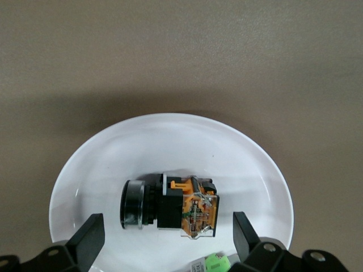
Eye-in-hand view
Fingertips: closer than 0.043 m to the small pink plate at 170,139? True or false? false
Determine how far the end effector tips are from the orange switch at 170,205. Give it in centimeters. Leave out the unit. 2.1
